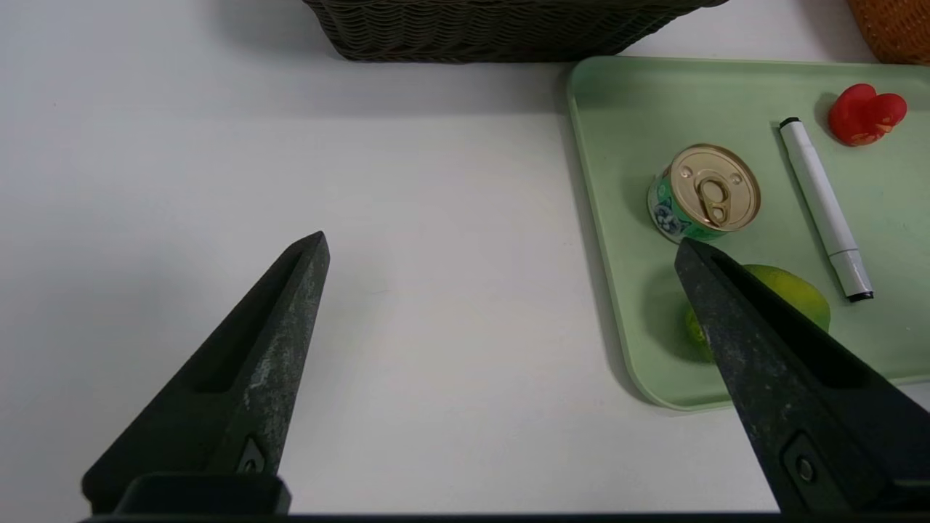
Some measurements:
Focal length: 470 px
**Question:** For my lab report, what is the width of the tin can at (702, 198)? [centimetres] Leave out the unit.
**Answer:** 7

